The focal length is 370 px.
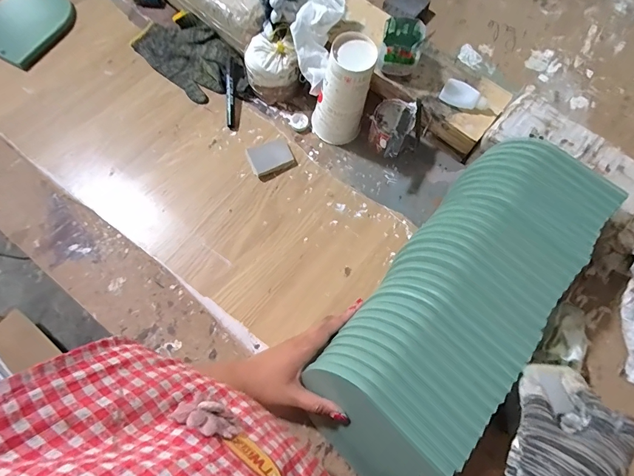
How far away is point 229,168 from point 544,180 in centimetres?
45.4

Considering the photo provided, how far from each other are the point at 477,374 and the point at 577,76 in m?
0.600

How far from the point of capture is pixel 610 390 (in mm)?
532

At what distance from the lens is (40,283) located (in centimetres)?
154.6

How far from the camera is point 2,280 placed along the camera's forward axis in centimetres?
152.0

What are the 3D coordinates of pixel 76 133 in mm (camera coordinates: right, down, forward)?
(-402, -174, 624)

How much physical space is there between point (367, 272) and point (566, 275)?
25.4 centimetres

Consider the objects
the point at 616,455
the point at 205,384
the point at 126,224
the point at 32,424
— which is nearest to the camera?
the point at 32,424

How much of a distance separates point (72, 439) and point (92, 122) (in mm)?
606

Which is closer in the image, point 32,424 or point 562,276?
point 32,424

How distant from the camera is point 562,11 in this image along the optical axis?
0.720m

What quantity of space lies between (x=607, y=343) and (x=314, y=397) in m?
0.451

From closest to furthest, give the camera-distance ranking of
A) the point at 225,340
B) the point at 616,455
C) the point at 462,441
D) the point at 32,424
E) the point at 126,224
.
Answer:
the point at 32,424 < the point at 616,455 < the point at 462,441 < the point at 225,340 < the point at 126,224

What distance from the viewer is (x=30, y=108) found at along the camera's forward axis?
635 millimetres

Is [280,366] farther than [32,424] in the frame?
Yes

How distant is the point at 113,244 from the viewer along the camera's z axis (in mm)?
563

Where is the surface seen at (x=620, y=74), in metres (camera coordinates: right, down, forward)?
(0.555, -0.299, 0.681)

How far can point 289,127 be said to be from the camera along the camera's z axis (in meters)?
0.649

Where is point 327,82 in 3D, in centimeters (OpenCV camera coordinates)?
(1.4, -22.0, 52.8)

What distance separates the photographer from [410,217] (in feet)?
1.994

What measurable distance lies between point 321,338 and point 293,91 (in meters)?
0.428

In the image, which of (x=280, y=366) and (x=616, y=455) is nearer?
(x=616, y=455)

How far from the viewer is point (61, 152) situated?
0.617 m
